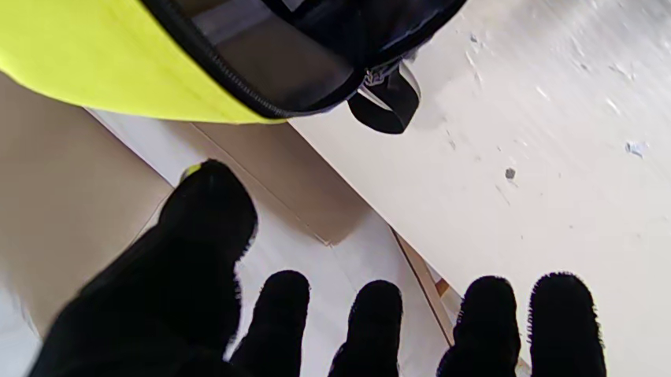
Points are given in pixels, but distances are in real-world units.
The vector from pixel [374, 157] to pixel [319, 145] has a length of 0.117m.
distance from pixel [457, 204] to pixel [413, 346] is roughly 0.292m
In this photo, of pixel [413, 346] and pixel [5, 329], the more distant one is pixel [413, 346].
Depth comparison of pixel [663, 116] and pixel [319, 145]: the farther is pixel [319, 145].
The distance between the camera and pixel [457, 204] comes out to 0.427m.
distance from pixel [663, 116] to pixel [5, 329] is roughly 0.646m
Measured from the camera, pixel [374, 157] is 0.485m away.
The camera is separated from pixel [38, 242] by 0.521m.
